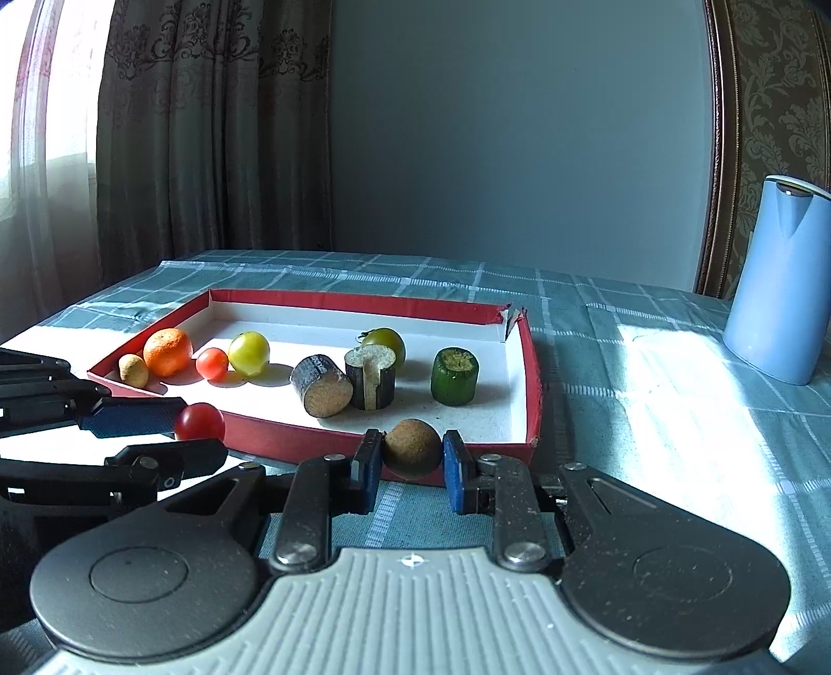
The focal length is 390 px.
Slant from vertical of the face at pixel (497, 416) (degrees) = 88°
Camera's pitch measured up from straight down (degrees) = 65°
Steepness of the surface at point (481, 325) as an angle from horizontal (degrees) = 71°
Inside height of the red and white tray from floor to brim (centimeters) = 3.1cm
